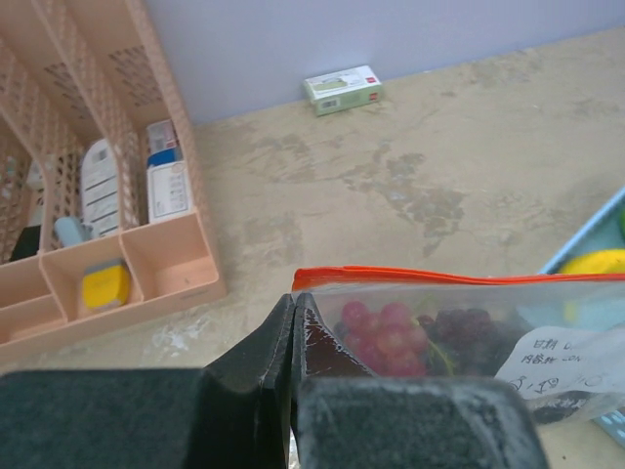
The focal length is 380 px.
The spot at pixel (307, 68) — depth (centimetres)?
~59.9 centimetres

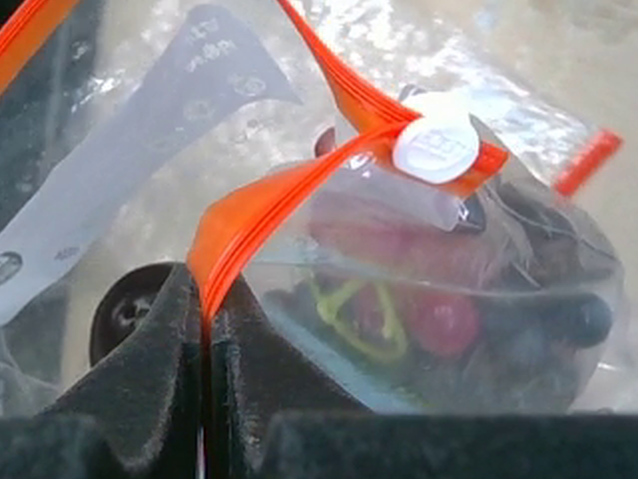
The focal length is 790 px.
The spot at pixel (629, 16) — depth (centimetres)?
~47.6 centimetres

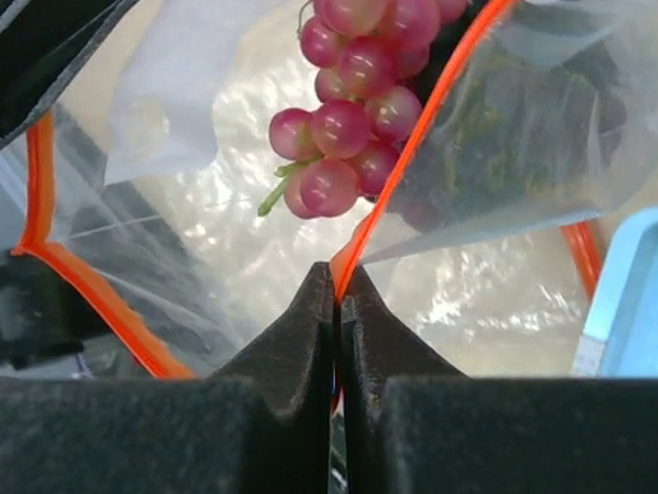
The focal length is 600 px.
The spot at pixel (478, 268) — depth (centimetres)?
~37.9 centimetres

